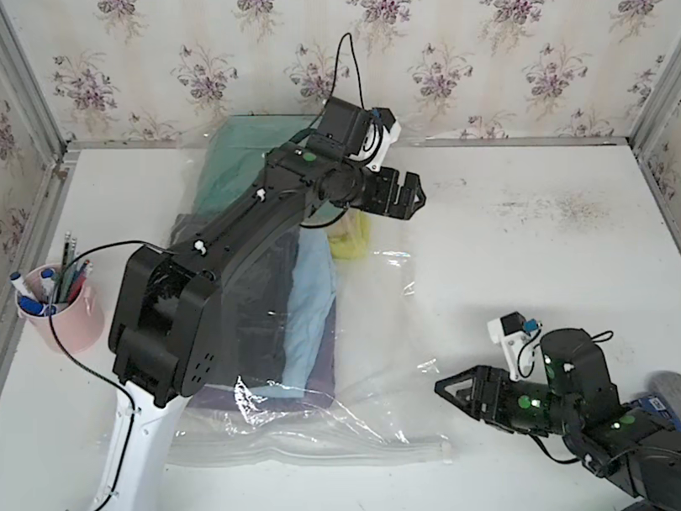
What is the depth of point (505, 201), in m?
1.14
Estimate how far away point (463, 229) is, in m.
1.10
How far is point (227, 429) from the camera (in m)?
0.82
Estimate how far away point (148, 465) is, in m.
0.60
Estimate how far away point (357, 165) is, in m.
0.81
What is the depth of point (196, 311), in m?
0.54
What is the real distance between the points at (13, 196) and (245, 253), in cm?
71.1
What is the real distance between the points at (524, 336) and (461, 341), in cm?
17.4
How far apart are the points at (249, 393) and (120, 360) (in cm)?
27.8
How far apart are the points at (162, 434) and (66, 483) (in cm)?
13.6
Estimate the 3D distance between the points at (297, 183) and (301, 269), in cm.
30.9
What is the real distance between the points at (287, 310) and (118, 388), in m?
0.38
